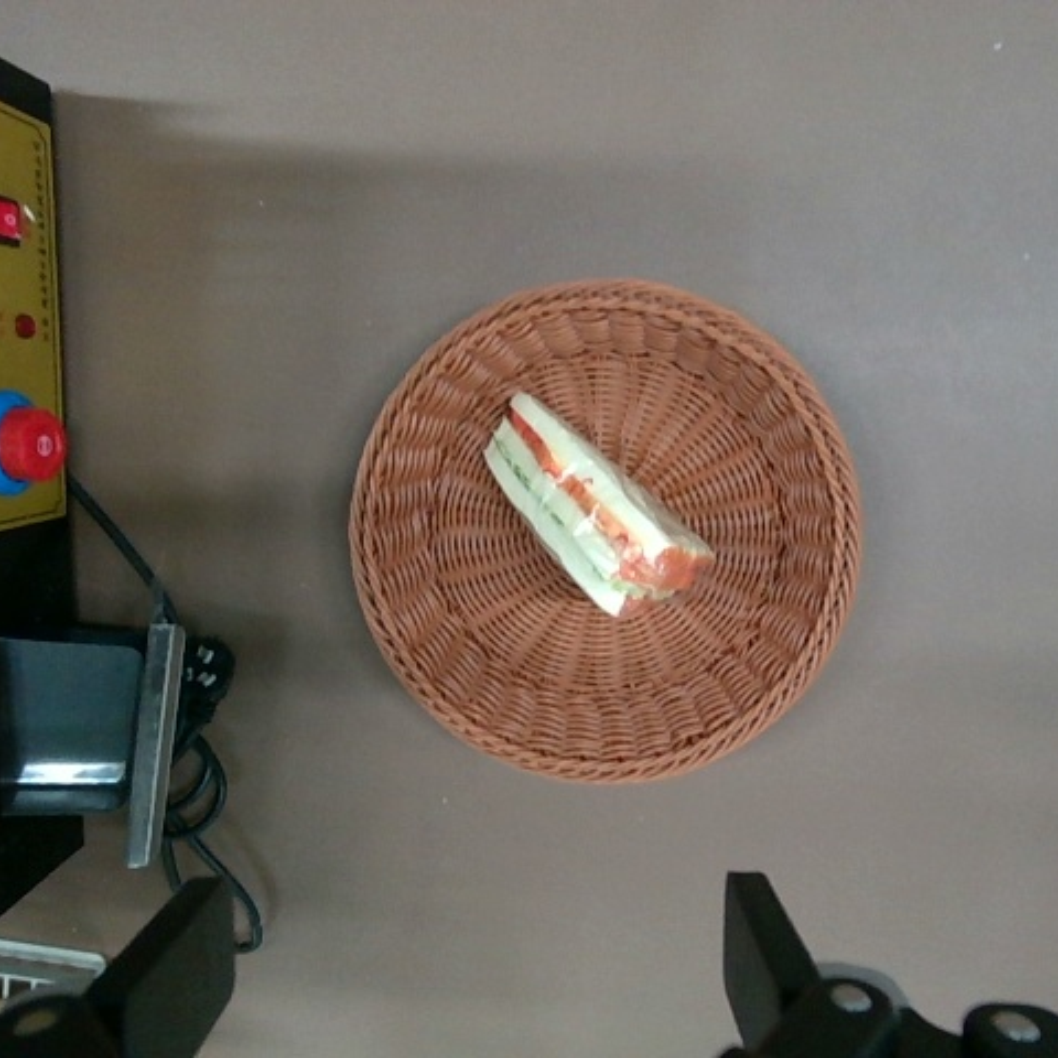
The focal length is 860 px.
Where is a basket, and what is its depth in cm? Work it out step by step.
Position in the image: (673, 384)
Opposite edges: (349, 531), (858, 531)
Span in the image = 858 − 349 = 509 px
True span ≈ 29.3 cm
Distance from the camera = focal length × true span / span in the image = 860 × 29.3 / 509 = 49.5 cm
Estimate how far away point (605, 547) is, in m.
0.422
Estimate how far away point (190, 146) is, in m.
0.515
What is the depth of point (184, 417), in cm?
54.1
